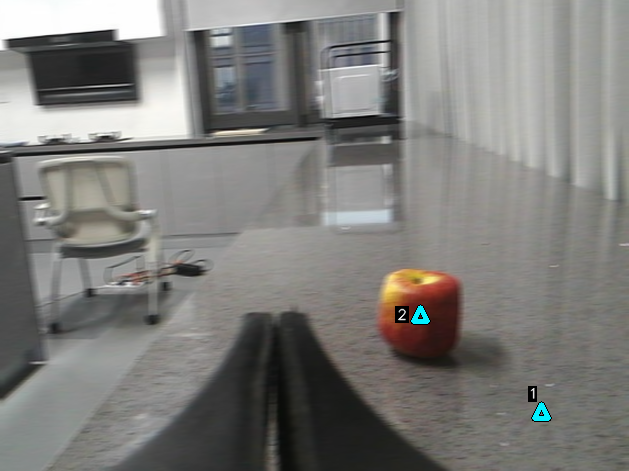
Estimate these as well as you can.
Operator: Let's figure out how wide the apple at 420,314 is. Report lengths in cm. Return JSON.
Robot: {"answer_cm": 6.3}
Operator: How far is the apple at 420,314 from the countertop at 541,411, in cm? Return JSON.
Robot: {"answer_cm": 10.2}
